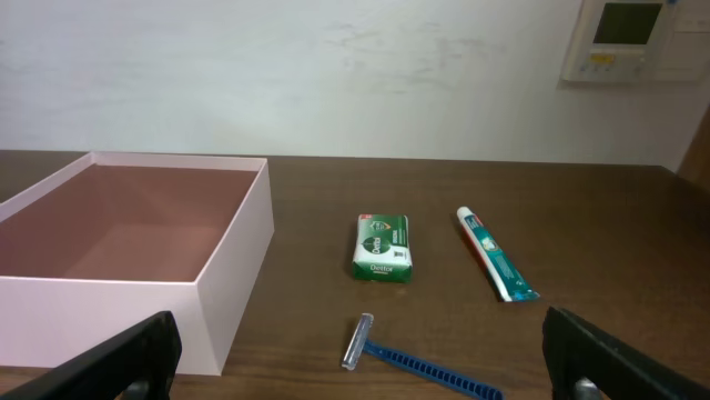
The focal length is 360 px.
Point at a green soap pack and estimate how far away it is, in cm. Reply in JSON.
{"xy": [383, 256], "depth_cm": 34.8}
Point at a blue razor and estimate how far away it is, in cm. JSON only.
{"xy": [413, 365], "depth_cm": 27.0}
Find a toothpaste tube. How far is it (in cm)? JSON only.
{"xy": [514, 289], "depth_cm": 33.6}
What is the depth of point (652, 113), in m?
0.584
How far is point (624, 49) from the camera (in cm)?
52.3
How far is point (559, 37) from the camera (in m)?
0.527
